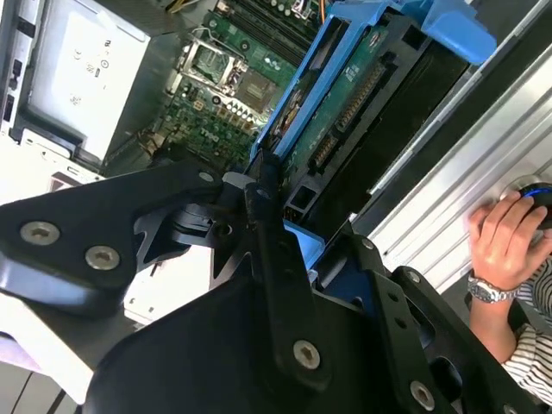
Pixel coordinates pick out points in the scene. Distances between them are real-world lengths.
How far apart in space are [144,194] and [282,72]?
1.186 feet

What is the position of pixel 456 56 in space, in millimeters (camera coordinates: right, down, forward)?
(59, -48, 109)

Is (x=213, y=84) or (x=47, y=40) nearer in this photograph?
(x=47, y=40)

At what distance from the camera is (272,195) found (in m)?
0.12

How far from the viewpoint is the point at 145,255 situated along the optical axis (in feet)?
0.33

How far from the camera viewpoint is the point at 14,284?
0.208ft

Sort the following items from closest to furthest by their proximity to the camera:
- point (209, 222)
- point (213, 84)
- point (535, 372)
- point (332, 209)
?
1. point (209, 222)
2. point (332, 209)
3. point (213, 84)
4. point (535, 372)

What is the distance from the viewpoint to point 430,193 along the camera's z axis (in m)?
0.50

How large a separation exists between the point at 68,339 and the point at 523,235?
1.730 feet

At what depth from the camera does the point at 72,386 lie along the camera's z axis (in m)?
0.06

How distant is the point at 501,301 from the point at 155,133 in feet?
1.92

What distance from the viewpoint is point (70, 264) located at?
0.215 ft

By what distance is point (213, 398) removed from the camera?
0.190 feet

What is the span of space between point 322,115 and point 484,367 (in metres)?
0.10

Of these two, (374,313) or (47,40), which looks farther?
(47,40)

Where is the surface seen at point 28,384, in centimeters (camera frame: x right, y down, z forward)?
(-82.8, 60.6, 113.8)

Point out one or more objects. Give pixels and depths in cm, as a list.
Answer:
- wristwatch [490, 288]: 53.9 cm

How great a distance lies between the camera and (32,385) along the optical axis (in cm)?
113.8
